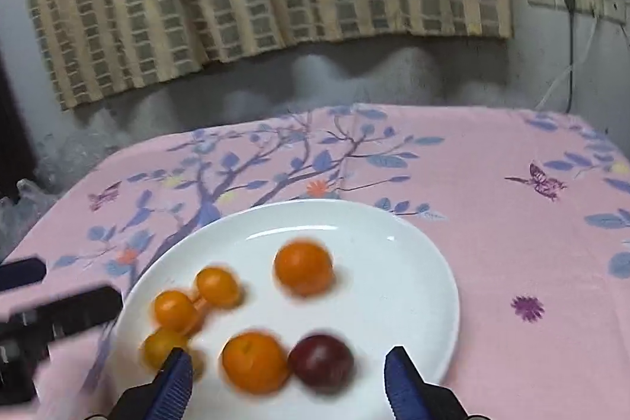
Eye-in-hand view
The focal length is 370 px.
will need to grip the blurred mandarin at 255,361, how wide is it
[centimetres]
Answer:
My estimate is 4.1 cm.
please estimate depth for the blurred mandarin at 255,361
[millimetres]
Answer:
The depth is 211 mm.
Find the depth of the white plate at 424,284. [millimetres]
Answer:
Somewhere near 251 mm.
